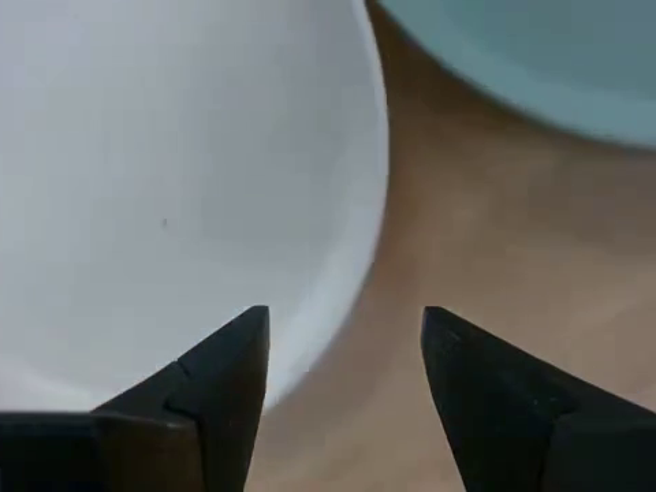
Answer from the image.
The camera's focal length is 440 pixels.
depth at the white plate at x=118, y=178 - 13.9 cm
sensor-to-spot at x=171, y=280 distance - 14.4 cm
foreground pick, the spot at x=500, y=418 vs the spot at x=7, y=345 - the spot at x=500, y=418
